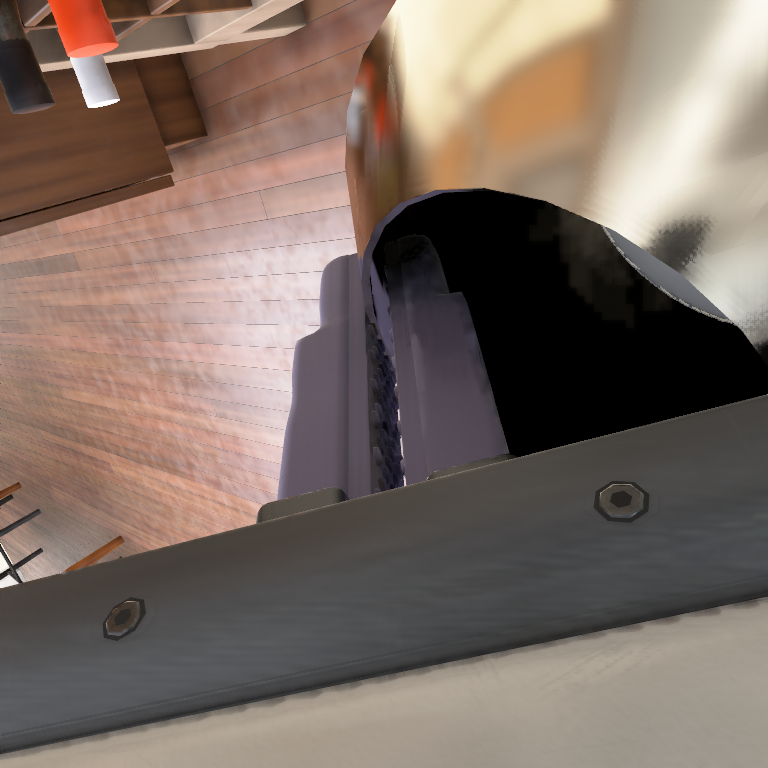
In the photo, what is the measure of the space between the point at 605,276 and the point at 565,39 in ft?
0.451

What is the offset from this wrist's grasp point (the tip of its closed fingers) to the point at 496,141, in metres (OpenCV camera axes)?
(0.013, -0.006, -0.071)

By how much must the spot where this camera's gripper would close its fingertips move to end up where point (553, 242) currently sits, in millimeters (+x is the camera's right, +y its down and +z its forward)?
(51, -20, 49)

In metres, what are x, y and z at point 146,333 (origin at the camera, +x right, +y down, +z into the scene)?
(-0.573, -0.122, 1.569)

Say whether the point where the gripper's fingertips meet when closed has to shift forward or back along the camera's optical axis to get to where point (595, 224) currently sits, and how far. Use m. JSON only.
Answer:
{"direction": "forward", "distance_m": 0.053}

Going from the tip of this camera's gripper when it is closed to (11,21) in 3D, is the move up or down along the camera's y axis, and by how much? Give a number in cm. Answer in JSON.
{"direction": "up", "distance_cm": 23.2}

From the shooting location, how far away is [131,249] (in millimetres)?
1429

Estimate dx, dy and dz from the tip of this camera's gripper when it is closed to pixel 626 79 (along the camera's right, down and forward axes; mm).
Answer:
(25, -9, -81)

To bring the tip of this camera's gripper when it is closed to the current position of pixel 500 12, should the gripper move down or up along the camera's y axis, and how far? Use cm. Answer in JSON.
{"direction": "up", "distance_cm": 2.2}

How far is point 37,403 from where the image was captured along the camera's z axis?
2460 mm

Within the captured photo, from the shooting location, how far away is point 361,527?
66mm

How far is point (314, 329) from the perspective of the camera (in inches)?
44.26

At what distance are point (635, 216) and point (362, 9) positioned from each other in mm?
832

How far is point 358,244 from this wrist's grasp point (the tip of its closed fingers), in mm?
32

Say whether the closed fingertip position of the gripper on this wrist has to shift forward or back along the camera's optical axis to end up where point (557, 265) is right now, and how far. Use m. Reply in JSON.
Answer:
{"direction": "forward", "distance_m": 0.049}

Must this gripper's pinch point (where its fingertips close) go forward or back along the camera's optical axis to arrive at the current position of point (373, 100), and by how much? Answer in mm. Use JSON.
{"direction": "back", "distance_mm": 46}

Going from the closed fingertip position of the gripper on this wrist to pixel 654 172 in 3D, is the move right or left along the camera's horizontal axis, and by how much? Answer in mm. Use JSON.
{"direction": "right", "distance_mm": 28}

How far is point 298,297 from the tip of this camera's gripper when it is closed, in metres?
0.982

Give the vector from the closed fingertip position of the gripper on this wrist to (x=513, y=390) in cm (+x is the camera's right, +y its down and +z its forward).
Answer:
(3.4, 2.5, 2.5)
